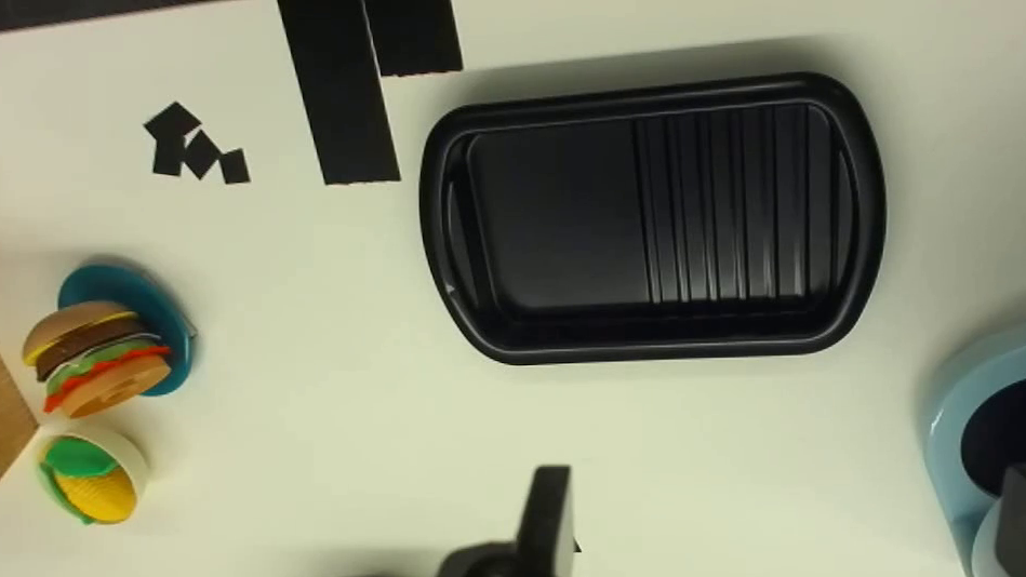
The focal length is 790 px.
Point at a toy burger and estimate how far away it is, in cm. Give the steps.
Position in the image: (93, 352)
Endpoints: (76, 305), (116, 404)
Size in the image = sqrt((116 - 76)**2 + (404 - 305)**2) = 107 px
Real size ~ 6.9 cm
Distance from the camera = focal length * real size / size in the image = 790 * 6.9 / 107 = 50.9 cm
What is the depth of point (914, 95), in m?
0.416
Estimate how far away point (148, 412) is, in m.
0.600
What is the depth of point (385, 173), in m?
0.482
